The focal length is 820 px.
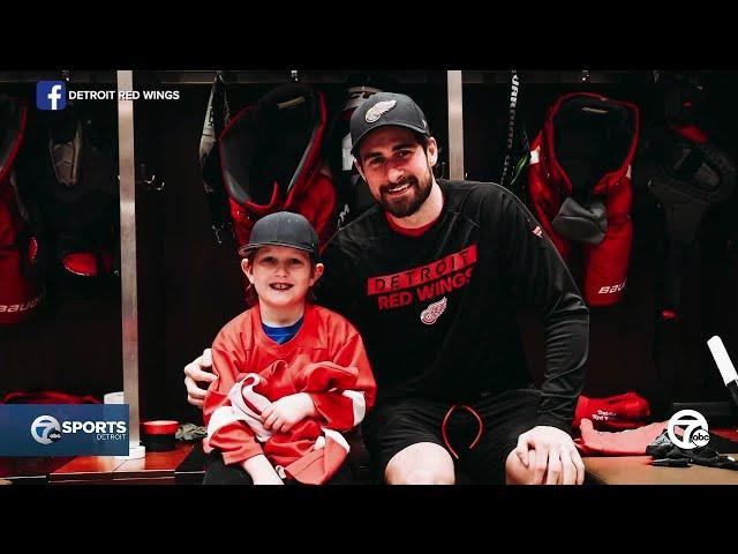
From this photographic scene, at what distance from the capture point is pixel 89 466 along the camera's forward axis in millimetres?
2590

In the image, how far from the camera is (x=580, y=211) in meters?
2.99

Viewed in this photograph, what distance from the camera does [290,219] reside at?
2.52 meters

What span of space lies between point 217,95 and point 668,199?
1722 millimetres

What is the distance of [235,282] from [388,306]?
2.84 ft

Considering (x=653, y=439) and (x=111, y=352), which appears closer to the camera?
(x=653, y=439)

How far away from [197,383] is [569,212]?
145 cm

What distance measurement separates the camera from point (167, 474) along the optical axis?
8.48ft

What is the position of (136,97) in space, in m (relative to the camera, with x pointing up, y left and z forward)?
(0.59, 0.76, 2.69)

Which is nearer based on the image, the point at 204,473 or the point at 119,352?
the point at 204,473

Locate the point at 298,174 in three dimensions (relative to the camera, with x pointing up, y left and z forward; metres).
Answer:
(0.35, 0.24, 2.82)

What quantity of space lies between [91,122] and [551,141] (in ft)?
5.50

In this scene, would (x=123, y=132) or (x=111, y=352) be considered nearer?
(x=123, y=132)

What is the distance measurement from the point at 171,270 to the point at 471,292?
1262mm

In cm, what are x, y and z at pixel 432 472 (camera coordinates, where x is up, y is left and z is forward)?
(-56, -18, 236)

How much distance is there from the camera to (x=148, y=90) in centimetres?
269

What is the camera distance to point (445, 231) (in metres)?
2.54

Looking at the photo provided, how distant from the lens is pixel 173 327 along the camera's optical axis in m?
3.14

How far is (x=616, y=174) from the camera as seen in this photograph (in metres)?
3.02

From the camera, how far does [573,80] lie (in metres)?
3.10

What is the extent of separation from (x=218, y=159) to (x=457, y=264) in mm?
974
